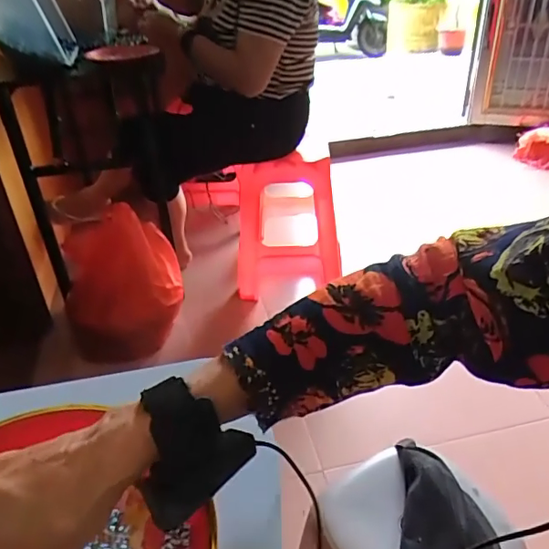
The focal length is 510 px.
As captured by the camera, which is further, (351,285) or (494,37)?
(494,37)

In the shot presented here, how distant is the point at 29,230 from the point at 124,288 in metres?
0.405

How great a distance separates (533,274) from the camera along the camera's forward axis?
0.255 metres

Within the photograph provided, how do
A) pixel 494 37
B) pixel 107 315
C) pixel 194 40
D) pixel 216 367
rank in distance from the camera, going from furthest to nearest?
1. pixel 494 37
2. pixel 107 315
3. pixel 194 40
4. pixel 216 367

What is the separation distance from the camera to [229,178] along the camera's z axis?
6.897 ft

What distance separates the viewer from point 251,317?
1.807 metres

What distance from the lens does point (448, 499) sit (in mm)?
666

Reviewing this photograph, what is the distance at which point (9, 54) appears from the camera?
1.374 m

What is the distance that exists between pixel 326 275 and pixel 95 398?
4.358 ft

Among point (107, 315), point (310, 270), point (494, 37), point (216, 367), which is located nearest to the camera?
point (216, 367)

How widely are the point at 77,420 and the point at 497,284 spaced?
303 millimetres

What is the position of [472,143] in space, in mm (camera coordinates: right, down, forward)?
(1011, -667, 2600)

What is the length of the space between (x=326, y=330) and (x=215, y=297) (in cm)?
159.1

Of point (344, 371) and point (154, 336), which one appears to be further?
point (154, 336)

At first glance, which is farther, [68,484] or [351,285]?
[351,285]

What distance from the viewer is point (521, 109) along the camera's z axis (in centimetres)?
256.1

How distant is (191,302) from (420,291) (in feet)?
5.175

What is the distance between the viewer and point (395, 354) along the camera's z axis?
0.994ft

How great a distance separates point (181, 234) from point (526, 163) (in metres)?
1.699

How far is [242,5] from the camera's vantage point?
1.215 m

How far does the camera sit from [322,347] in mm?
292

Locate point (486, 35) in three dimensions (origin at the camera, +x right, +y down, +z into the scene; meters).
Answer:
(0.957, -1.081, 2.300)

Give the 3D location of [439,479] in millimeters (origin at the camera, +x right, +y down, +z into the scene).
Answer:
(224, 279, 698)
